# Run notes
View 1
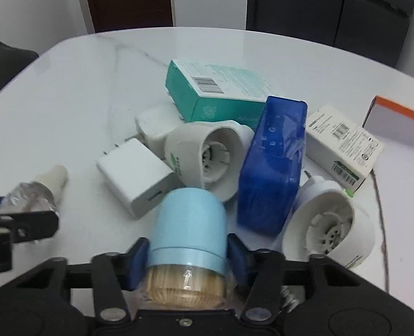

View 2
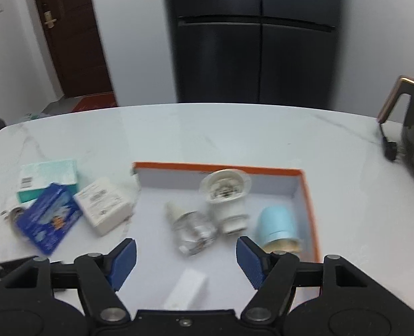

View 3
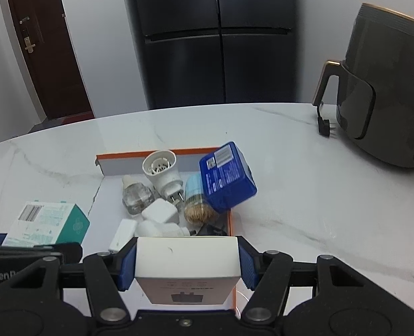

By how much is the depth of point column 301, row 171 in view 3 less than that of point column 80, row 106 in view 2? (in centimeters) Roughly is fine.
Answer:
164
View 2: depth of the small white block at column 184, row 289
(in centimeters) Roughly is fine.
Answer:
21
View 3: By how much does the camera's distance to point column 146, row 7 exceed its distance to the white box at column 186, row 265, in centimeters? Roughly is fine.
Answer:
94
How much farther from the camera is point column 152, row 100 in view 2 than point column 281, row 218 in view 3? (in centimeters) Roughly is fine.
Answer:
98
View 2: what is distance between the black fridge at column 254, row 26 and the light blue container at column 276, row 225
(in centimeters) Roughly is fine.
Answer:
109
